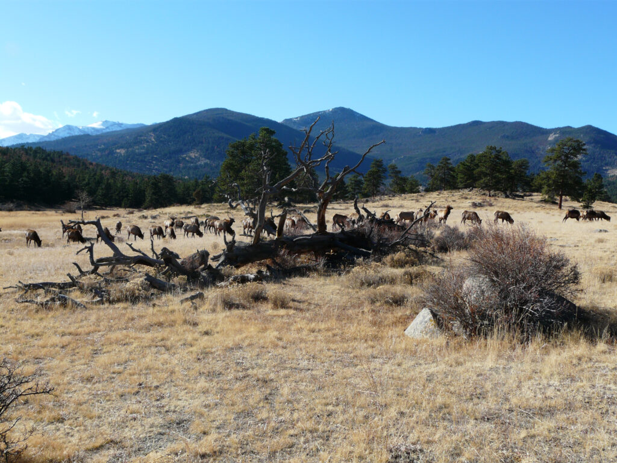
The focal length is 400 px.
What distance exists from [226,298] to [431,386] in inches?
202

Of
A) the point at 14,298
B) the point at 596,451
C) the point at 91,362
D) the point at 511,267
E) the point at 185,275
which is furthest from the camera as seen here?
the point at 185,275

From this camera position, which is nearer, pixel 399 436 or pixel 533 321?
pixel 399 436

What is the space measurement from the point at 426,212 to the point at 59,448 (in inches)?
592

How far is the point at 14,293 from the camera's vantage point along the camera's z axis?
900cm

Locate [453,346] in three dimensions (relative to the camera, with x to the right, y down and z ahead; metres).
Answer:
(2.19, 1.74, 5.96)

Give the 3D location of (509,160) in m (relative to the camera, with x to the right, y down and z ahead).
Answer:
(31.04, -11.03, 61.03)

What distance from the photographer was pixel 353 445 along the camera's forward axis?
353 cm

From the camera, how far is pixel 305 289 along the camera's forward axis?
998cm

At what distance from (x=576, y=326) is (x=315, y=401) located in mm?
4725

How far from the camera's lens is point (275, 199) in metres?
49.7

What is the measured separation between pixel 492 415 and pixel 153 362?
429 centimetres

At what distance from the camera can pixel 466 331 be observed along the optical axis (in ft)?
20.8

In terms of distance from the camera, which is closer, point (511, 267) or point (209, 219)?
point (511, 267)

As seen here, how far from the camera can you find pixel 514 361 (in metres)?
5.39

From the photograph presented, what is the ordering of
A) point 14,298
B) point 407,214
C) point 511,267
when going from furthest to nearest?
point 407,214, point 14,298, point 511,267

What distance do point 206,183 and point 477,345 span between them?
254ft

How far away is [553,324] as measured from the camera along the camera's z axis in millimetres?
6352

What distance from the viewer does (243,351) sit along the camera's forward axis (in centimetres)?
593

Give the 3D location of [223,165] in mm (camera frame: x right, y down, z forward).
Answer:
(-9496, -7348, 44000)

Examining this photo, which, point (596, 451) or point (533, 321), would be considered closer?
point (596, 451)

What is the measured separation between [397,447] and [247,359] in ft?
8.67

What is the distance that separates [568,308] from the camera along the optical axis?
6742 millimetres
